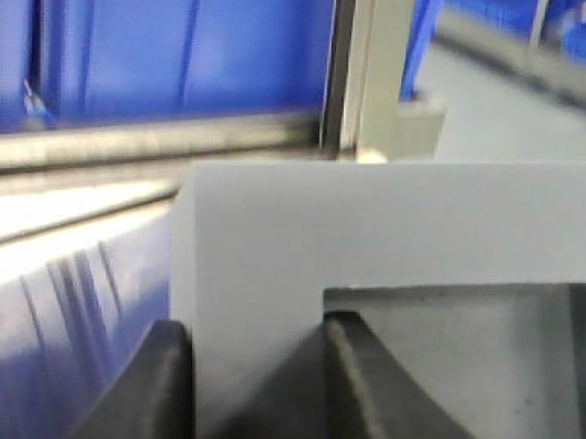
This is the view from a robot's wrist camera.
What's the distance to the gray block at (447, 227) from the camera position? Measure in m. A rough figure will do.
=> The distance between the lens and the gray block at (447, 227) is 0.11 meters.
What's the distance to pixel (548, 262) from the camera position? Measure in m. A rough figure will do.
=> The distance between the lens and pixel (548, 262) is 0.12 meters.
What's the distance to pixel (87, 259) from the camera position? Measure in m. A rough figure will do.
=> The distance between the lens and pixel (87, 259) is 0.58 meters.
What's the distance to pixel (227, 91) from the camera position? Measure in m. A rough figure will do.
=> The distance between the lens and pixel (227, 91) is 0.74 meters.
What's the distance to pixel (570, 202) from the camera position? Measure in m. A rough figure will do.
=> The distance between the lens and pixel (570, 202) is 0.12 meters.
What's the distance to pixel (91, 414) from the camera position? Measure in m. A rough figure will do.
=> The distance between the lens and pixel (91, 414) is 0.09 meters.
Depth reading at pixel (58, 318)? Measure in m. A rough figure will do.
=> In camera coordinates, pixel (58, 318) has a depth of 0.52 meters.
